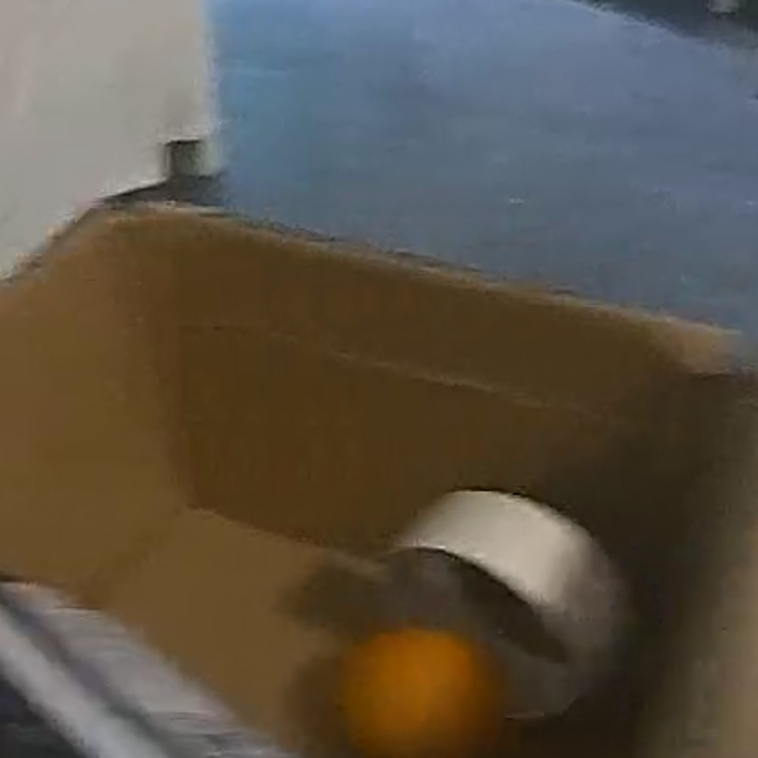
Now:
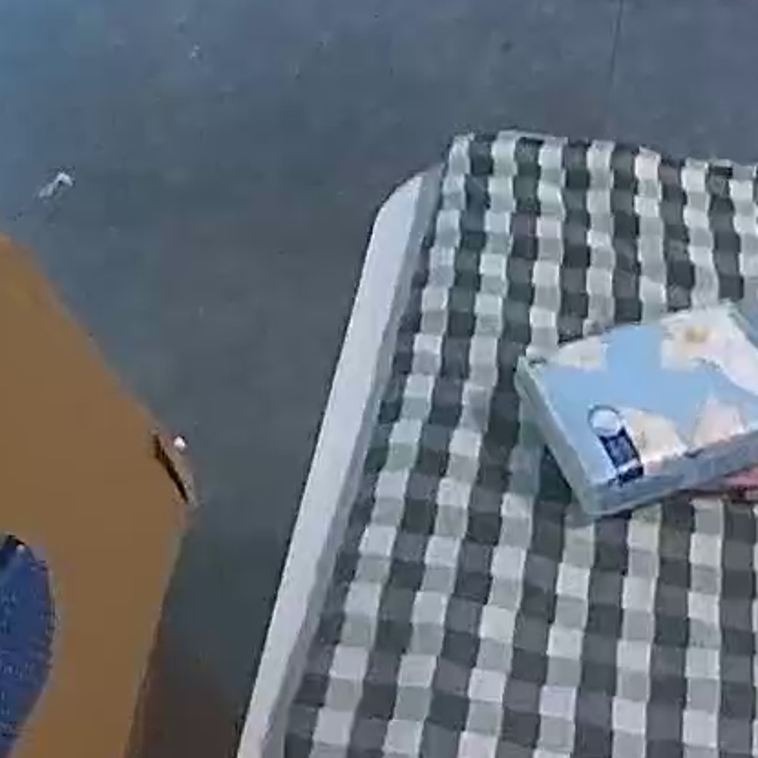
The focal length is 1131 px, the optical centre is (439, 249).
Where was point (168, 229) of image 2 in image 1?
hidden
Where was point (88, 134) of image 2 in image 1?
hidden
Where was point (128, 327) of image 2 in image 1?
hidden
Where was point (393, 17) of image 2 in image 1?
[702, 201]
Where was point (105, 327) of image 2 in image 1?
hidden
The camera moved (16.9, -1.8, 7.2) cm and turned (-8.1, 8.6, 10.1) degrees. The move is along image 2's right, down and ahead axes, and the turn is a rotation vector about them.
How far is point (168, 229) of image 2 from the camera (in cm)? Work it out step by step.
Match in image 1: hidden, so can't triangulate
Depth by eye ≈ 125.0 cm
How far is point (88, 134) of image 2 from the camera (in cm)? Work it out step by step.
Match in image 1: hidden, so can't triangulate
Depth by eye ≈ 138.7 cm
